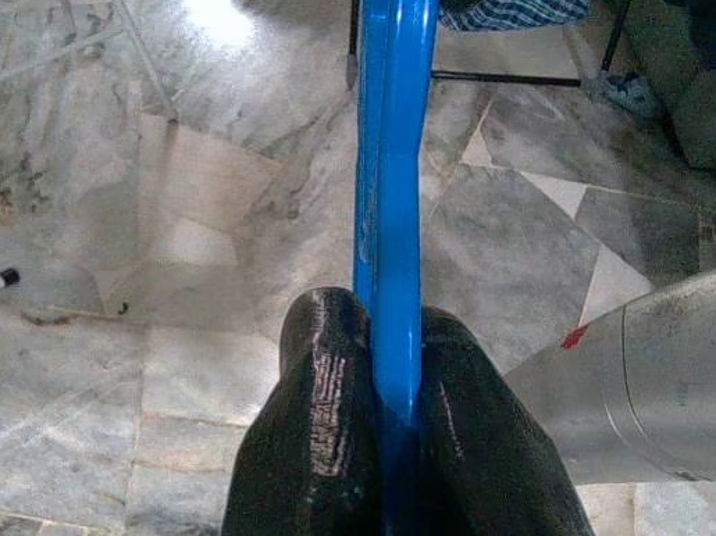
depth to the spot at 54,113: 116 centimetres
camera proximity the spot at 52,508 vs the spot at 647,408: The spot at 647,408
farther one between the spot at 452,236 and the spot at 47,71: The spot at 47,71
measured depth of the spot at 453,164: 115 centimetres
